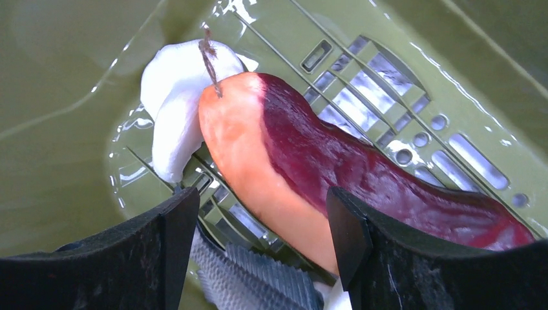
Please find the distance between the grey toy fish @ <248, 282> and the gripper's fingertips.
~0.079 m
